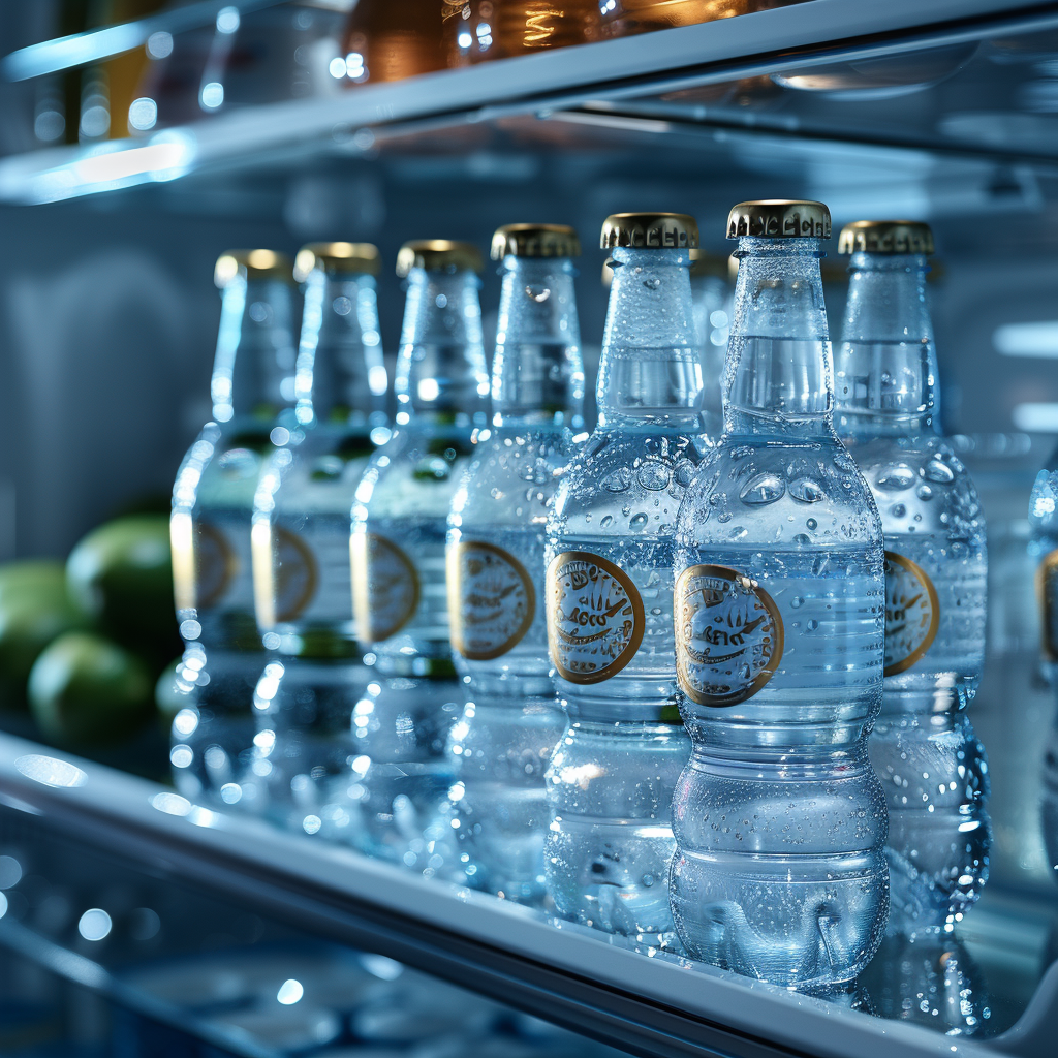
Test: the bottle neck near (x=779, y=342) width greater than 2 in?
No

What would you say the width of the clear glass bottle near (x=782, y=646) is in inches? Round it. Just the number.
2

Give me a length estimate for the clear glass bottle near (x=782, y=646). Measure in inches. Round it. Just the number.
8

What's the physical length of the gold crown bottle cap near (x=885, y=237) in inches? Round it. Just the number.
1

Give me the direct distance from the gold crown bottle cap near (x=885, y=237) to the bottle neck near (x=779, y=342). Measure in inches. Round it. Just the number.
3

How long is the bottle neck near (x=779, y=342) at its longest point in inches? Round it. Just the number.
2

